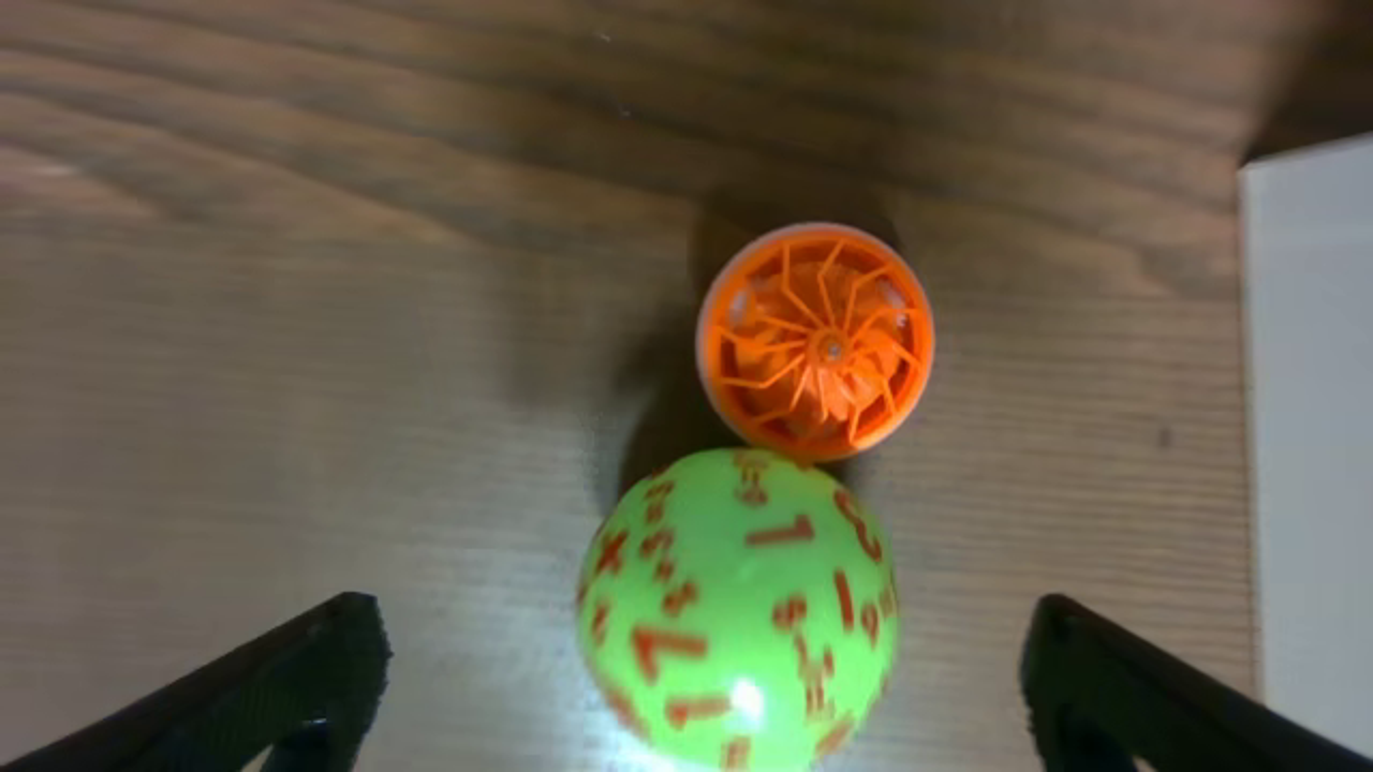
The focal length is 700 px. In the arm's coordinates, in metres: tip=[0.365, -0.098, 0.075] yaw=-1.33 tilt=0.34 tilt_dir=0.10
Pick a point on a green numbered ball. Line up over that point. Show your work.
Green numbered ball: pixel (736, 588)
Going straight down, the gripper lands at: (678, 567)
Offset right in the image ≈ 0.010 m
Offset up in the image ≈ -0.004 m
Image right, in the arm's axes = (cos(yaw), sin(yaw)) = (cos(-1.33), sin(-1.33)) = (0.238, -0.971)
Image up, in the arm's axes = (-sin(yaw), cos(yaw)) = (0.971, 0.238)
Move = offset right × image right + offset up × image up = 0.010 × (0.238, -0.971) + (-0.004) × (0.971, 0.238) = (-0.002, -0.011) m
Target = tip + move = (0.365, -0.098) + (-0.002, -0.011) = (0.363, -0.109) m
Length of the move = √((-0.002)² + (-0.011)²) = 0.011 m
Lined up before moving (within 0.02 m)? 0.011 < 0.02, so yes
